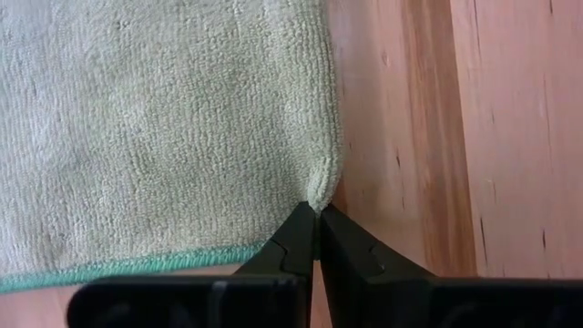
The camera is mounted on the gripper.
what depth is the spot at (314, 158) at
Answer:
Approx. 9.9 cm.
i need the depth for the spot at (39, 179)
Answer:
Approx. 10.3 cm.
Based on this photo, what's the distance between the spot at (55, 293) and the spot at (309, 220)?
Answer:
Approx. 10.3 cm.
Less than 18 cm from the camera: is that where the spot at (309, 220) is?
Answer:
Yep.
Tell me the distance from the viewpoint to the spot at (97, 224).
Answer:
Approx. 10.4 cm.
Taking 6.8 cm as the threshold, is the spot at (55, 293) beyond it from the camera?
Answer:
Yep.
